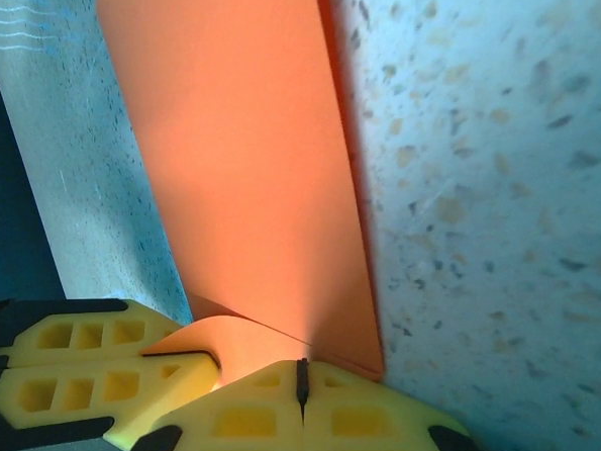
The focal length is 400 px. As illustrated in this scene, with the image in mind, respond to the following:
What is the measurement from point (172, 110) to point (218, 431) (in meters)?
0.088

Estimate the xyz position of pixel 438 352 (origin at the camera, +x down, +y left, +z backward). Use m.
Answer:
(0.021, -0.023, -0.065)

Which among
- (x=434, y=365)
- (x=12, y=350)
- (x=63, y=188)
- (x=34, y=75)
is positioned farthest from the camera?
(x=63, y=188)

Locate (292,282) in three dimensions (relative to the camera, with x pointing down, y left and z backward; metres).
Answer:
(0.013, 0.002, -0.091)

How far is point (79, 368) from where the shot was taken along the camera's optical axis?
123mm

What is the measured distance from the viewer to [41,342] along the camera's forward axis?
13.0cm

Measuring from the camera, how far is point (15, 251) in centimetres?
62.8

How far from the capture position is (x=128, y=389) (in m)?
0.126

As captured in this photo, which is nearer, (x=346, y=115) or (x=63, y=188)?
(x=346, y=115)

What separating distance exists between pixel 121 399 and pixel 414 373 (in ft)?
0.306

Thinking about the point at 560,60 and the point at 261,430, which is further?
the point at 261,430

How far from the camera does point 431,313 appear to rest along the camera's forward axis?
6.4 cm

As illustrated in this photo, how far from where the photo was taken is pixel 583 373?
0.048 meters

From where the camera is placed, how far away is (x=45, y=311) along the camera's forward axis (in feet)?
0.452

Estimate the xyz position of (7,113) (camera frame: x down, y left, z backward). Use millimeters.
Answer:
(-174, 457, -612)

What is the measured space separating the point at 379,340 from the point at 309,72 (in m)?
0.051

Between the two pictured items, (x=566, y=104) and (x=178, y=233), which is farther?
(x=178, y=233)

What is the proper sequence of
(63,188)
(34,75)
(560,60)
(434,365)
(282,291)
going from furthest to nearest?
(63,188), (34,75), (282,291), (434,365), (560,60)

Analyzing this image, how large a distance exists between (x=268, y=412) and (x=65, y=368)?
0.090 meters

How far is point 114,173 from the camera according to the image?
193 millimetres

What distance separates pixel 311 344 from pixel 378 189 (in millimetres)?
44

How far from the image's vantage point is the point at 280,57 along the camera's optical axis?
2.92 inches

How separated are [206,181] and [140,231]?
88mm
